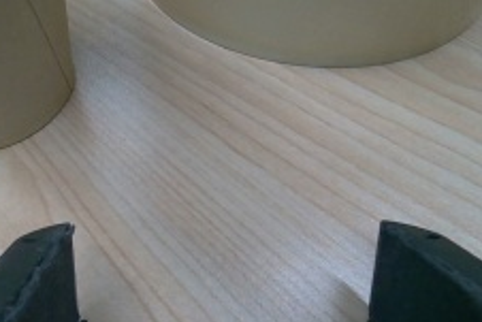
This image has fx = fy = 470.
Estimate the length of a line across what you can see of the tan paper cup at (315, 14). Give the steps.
Actual size ≈ 9.7 cm
Endpoints: (171, 14), (476, 14)
Size in the image = 476 − 171 = 305 px
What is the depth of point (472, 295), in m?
0.062
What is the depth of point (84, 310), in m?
0.106
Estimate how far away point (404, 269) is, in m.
0.078
